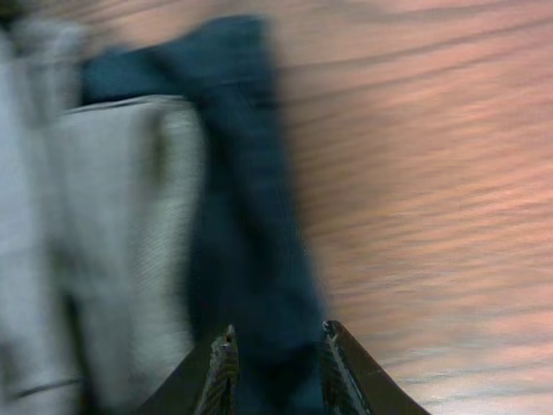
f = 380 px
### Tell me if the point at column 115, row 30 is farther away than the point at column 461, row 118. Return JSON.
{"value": true}

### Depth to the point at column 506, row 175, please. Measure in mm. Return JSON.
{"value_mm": 170}

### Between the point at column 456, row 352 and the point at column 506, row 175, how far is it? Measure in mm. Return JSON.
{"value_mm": 83}

